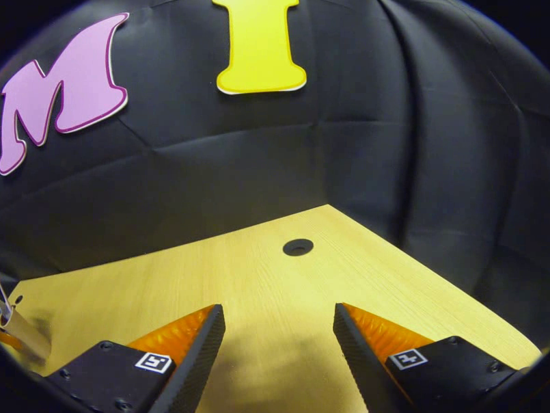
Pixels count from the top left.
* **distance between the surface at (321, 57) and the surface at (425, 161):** 338 mm.
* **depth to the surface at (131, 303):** 269 mm.
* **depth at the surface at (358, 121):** 421 mm.
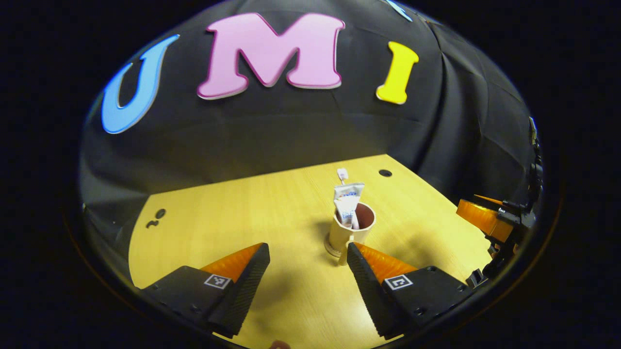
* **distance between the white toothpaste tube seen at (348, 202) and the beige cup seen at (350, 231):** 56 mm.
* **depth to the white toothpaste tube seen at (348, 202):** 258 mm.
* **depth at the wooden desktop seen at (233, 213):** 373 mm.
